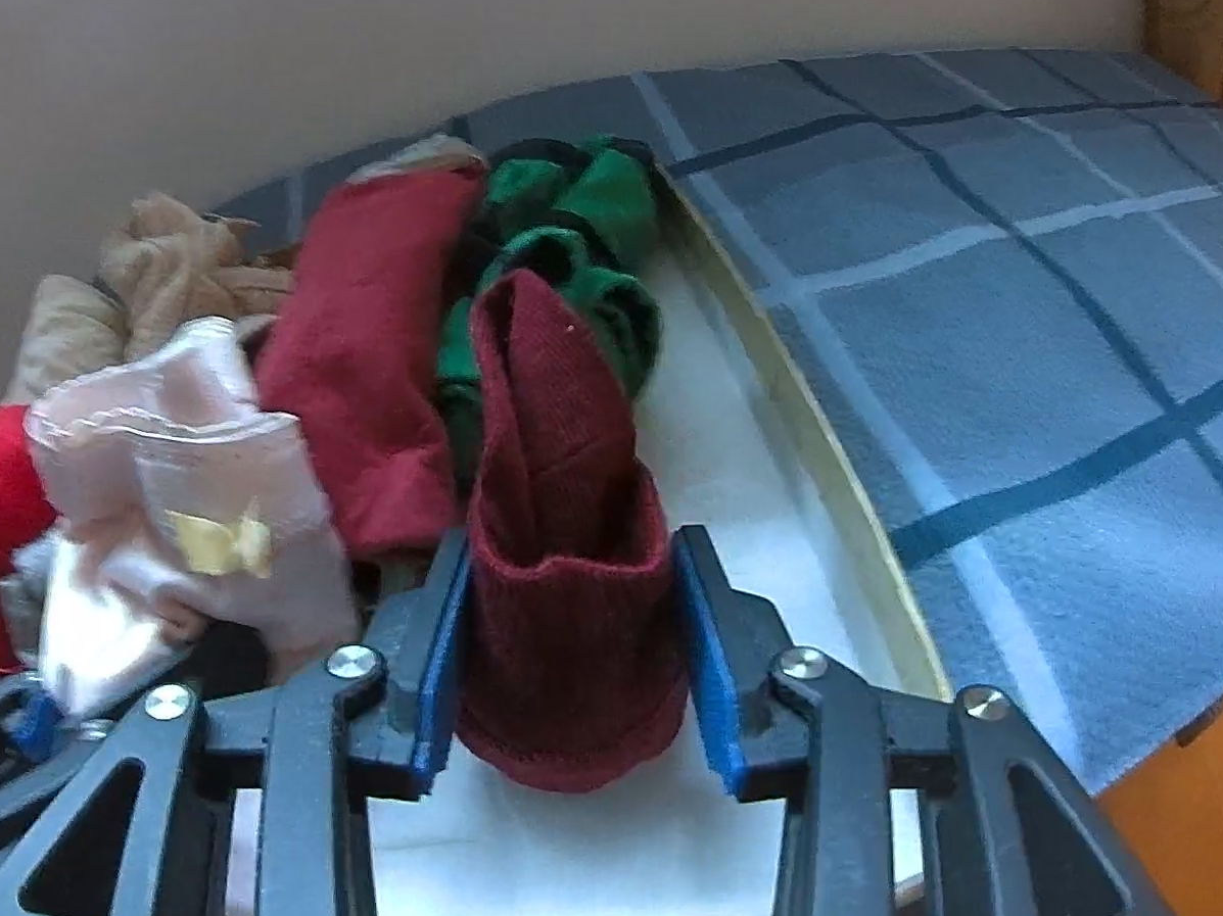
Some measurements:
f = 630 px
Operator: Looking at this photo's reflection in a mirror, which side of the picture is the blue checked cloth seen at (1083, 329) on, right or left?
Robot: left
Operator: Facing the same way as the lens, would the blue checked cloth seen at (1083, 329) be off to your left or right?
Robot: right
